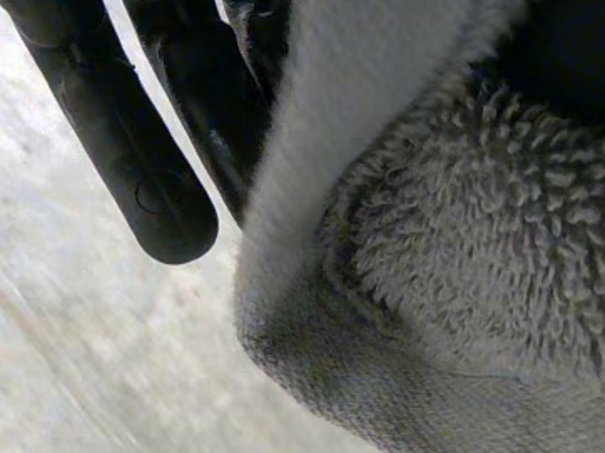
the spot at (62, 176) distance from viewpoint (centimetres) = 82.5
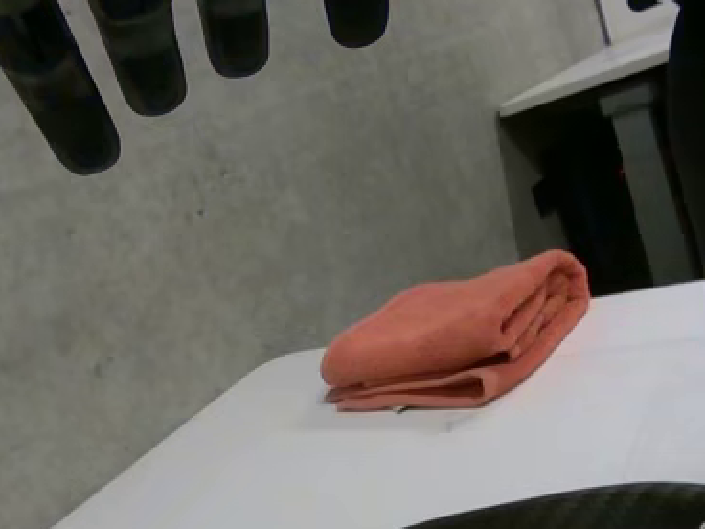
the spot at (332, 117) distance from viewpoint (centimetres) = 122.9
